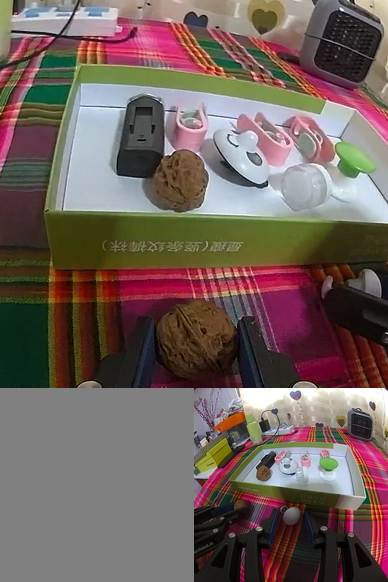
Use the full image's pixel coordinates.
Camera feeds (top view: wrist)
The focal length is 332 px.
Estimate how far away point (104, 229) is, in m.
0.119
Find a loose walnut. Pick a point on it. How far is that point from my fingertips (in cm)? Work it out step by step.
Where the fingertips would meet: pixel (194, 329), depth ~ 13.1 cm
Loose walnut: pixel (197, 338), depth ~ 10.7 cm
Forward = object depth - fingertip depth = 10.7 - 13.1 = -2.4 cm
Right of the fingertips ~ 0.1 cm
Down from the fingertips ~ -0.3 cm
Straight-line distance = sqrt(forward**2 + right**2 + down**2) = sqrt((-2.4)**2 + 0.1**2 + (-0.3)**2) = 2.4 cm
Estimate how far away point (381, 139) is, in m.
0.237
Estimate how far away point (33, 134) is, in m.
0.189
